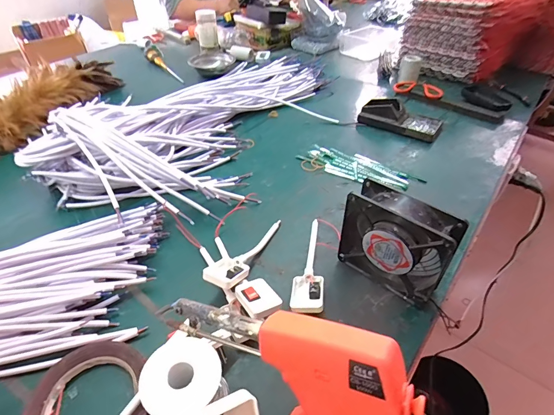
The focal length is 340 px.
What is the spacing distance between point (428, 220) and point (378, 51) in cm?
87.9

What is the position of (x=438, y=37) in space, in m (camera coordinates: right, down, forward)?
(0.432, -0.453, 0.908)

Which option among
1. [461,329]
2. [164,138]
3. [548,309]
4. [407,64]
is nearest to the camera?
[164,138]

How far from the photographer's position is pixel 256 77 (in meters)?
0.909

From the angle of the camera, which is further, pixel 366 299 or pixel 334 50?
pixel 334 50

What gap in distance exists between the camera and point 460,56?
886 mm

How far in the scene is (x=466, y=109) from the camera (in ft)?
2.511

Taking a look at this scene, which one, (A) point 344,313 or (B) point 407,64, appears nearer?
(A) point 344,313

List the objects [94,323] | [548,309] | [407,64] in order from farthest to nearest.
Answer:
[548,309] > [407,64] > [94,323]

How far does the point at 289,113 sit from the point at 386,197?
0.463 metres

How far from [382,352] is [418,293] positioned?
0.240 metres

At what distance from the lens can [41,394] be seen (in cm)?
32.5

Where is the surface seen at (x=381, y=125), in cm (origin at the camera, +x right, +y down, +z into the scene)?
(21.9, -17.2, 71.2)

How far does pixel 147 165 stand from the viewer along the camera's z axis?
0.511m

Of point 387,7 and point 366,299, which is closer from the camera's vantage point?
point 366,299

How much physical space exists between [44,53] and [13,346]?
8.648ft

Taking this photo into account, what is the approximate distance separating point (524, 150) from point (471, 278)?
1.115m

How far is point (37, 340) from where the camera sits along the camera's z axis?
0.360 metres

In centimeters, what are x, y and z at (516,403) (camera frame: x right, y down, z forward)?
(77.9, 63.9, 110.7)

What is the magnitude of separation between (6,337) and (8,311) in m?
0.027

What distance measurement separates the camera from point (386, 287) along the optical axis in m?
0.425

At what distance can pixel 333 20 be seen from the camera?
1037 mm

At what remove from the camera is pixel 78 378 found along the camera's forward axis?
346 mm
